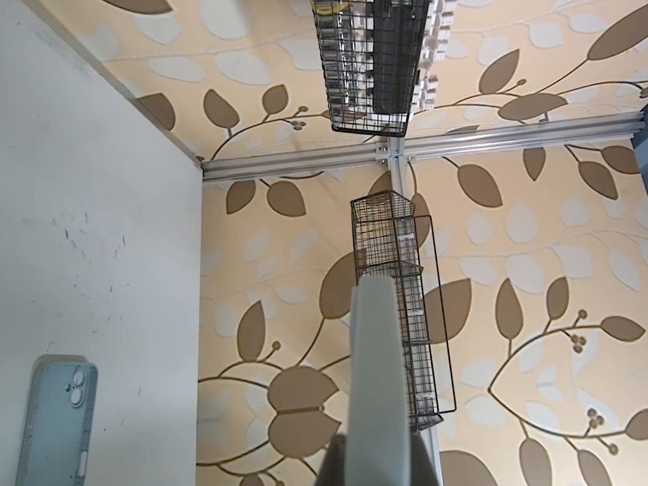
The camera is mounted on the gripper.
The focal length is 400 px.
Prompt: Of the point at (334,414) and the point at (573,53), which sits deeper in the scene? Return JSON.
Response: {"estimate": "point at (334,414)"}

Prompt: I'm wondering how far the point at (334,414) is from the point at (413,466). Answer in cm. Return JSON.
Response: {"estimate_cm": 73.5}

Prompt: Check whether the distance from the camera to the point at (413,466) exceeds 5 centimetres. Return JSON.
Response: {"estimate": true}

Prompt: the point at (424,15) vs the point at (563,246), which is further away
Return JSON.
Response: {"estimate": "point at (563,246)"}

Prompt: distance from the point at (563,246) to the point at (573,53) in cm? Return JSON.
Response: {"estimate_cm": 35.0}

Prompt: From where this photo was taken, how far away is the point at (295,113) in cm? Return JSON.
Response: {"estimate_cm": 73.9}

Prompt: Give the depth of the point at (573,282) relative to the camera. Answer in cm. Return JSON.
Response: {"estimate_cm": 73.8}

